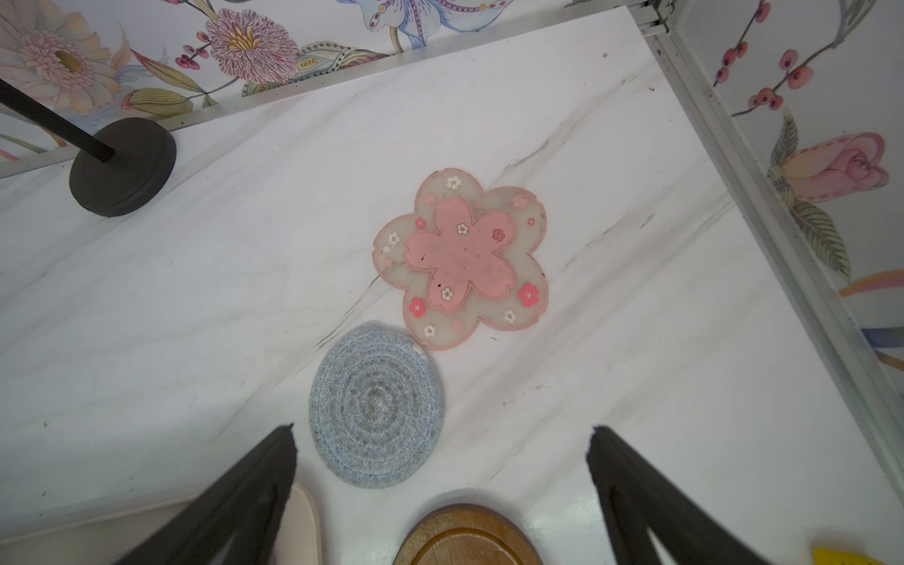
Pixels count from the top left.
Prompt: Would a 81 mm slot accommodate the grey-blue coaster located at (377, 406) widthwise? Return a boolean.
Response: False

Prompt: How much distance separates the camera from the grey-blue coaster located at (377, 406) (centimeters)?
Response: 24 cm.

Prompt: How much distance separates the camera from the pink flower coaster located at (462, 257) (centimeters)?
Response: 27 cm.

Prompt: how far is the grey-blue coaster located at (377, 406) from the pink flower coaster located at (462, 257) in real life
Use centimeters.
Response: 13 cm.

